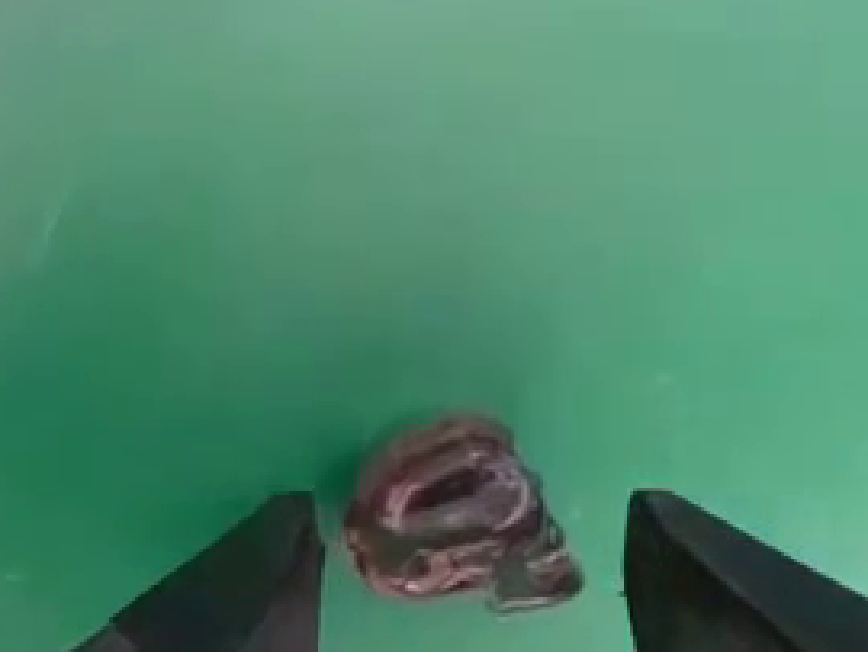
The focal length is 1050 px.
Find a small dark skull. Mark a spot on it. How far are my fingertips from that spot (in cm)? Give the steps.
Where the fingertips would meet: at (472, 544), depth ≈ 11.0 cm
Small dark skull: at (458, 515), depth ≈ 10.4 cm
Ahead = object depth - fingertip depth = 10.4 - 11.0 = -0.6 cm
Right of the fingertips ≈ -0.2 cm
Down from the fingertips ≈ -0.4 cm
Straight-line distance = √(ahead² + right² + down²) = √((-0.6)² + (-0.2)² + (-0.4)²) = 0.7 cm
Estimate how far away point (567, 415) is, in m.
0.112
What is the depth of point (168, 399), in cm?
10.2
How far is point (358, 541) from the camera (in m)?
0.104
